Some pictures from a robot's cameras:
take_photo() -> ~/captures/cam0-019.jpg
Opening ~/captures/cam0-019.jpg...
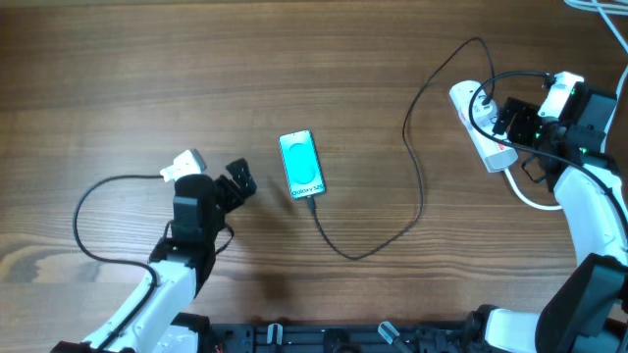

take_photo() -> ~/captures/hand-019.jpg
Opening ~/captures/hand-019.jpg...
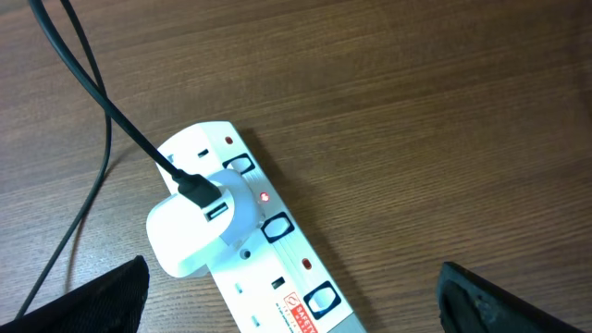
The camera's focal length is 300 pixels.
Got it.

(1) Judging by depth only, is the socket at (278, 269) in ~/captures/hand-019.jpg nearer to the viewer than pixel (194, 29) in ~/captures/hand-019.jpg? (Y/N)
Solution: Y
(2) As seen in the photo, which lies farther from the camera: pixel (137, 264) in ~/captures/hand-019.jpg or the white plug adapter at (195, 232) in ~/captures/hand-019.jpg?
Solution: white plug adapter at (195, 232) in ~/captures/hand-019.jpg
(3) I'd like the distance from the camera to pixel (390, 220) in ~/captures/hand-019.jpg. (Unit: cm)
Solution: 22
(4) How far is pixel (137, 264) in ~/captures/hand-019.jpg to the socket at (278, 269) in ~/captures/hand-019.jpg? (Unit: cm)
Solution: 12
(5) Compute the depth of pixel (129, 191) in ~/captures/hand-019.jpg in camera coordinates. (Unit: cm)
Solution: 25
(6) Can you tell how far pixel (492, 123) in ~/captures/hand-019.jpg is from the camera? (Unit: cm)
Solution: 23
